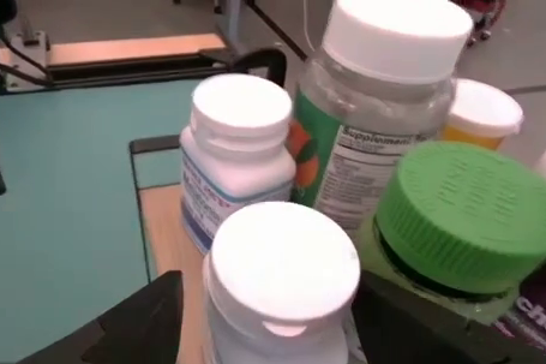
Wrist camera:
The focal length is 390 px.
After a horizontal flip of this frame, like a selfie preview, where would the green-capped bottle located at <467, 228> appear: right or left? left
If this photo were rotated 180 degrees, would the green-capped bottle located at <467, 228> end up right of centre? no
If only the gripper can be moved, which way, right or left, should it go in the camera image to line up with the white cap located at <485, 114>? right
